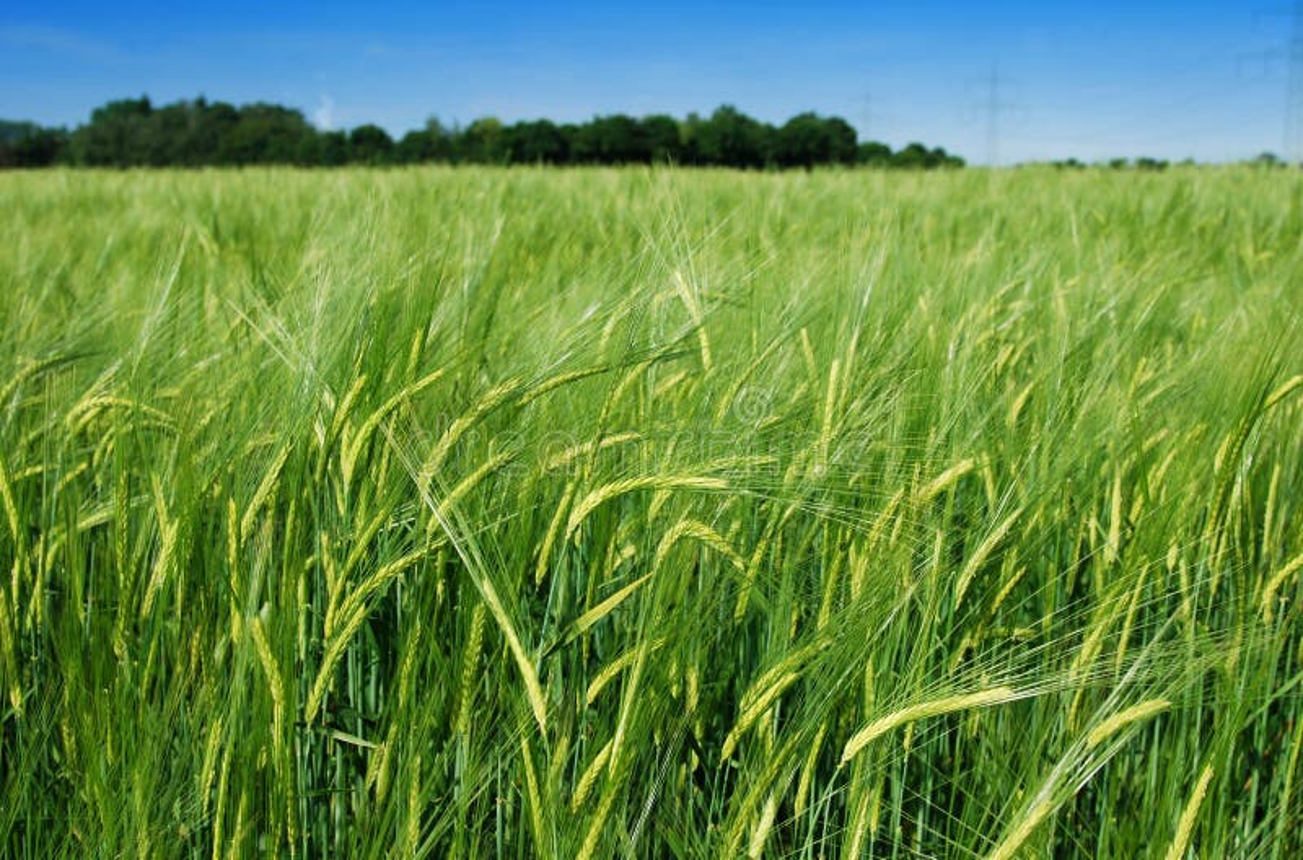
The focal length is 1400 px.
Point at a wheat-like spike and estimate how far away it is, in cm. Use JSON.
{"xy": [352, 626], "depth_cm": 58.4}
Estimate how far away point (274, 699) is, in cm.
58.4
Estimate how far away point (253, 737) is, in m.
0.581
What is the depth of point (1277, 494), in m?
0.767
